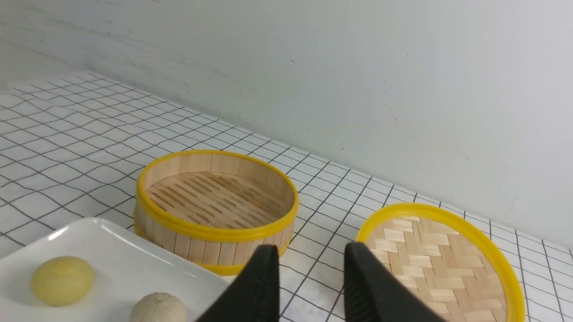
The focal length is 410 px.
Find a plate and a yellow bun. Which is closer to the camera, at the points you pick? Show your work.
Plate: pixel (138, 269), depth ≈ 47.5 cm
Yellow bun: pixel (62, 277), depth ≈ 40.0 cm
Depths: 40.0 < 47.5
Closer to the camera: yellow bun
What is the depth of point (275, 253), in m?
0.108
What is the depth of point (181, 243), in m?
0.485
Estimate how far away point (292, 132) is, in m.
0.916
